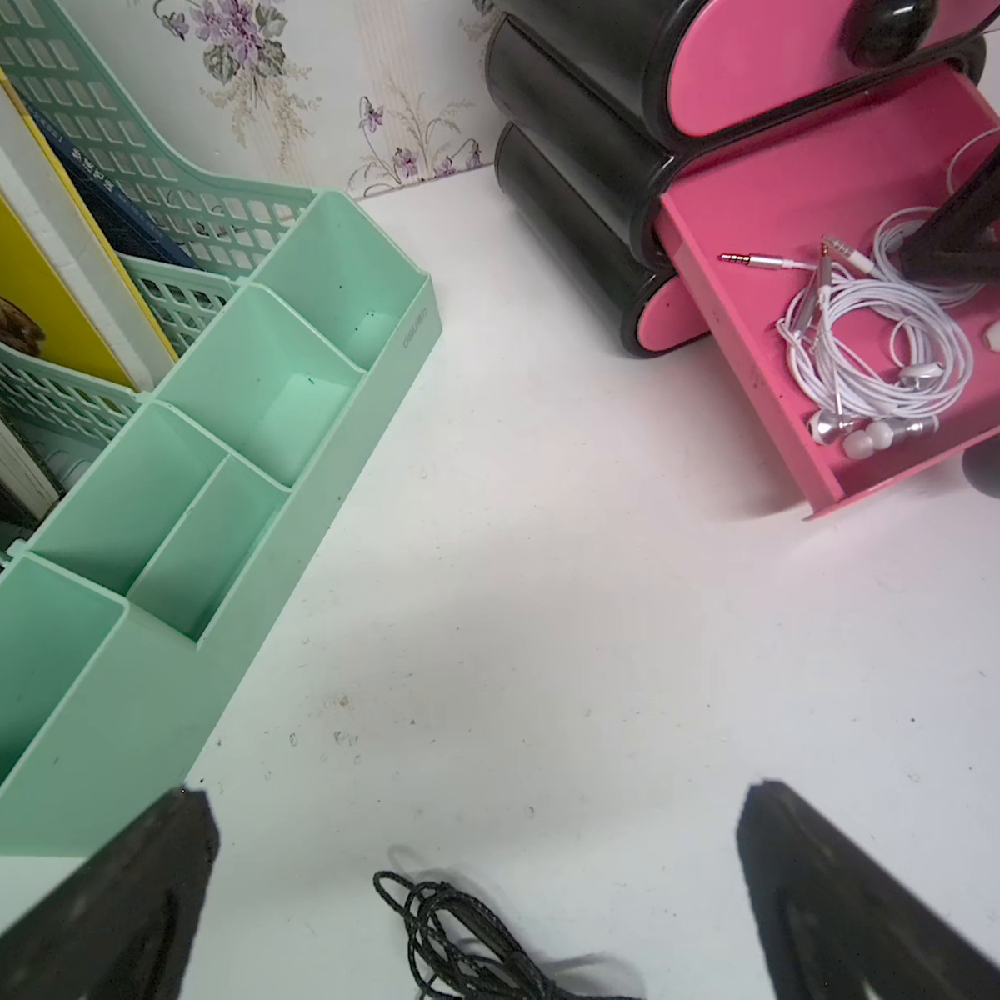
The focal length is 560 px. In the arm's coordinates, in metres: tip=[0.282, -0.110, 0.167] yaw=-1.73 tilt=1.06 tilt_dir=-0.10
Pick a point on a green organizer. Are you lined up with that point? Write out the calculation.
Green organizer: pixel (57, 717)
Going straight down, the gripper lands at: (524, 860)
Gap right in the picture ≈ -0.152 m
Gap up in the picture ≈ 0.037 m
Picture right, in the arm's axes = (cos(yaw), sin(yaw)) = (cos(-1.73), sin(-1.73)) = (-0.159, -0.987)
Picture up, in the arm's axes = (-sin(yaw), cos(yaw)) = (0.987, -0.159)
Move = gap right · picture right + gap up · picture up = -0.152 · (-0.159, -0.987) + 0.037 · (0.987, -0.159) = (0.061, 0.144) m
New position = tip + move = (0.282, -0.110) + (0.061, 0.144) = (0.343, 0.034) m
Length of the move = √(0.061² + 0.144²) = 0.156 m
Lined up (within 0.02 m)? 0.156 ≥ 0.02, so no
